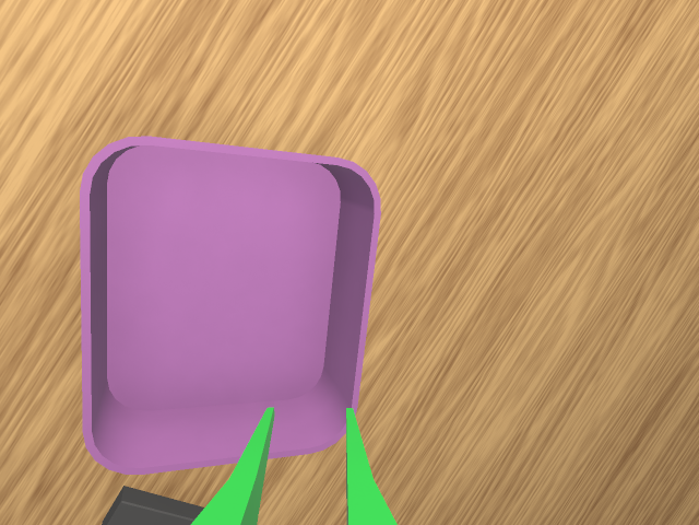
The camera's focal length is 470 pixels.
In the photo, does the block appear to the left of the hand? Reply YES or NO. YES
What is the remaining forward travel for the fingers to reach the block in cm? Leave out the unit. 12.4
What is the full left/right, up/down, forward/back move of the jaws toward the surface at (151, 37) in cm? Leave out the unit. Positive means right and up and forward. [-11.1, 13.2, 19.8]
